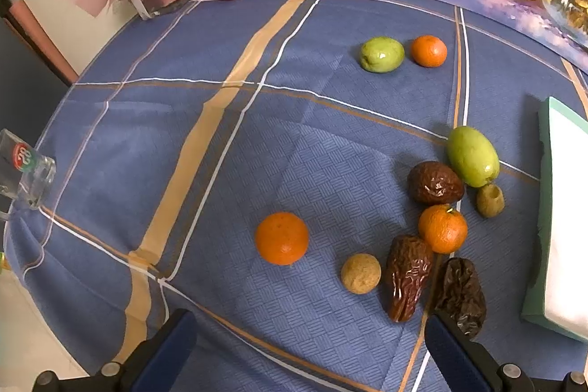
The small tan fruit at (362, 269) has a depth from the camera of 169 mm.
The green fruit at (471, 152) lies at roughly 169 mm from the camera.
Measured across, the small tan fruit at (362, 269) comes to 26 mm.
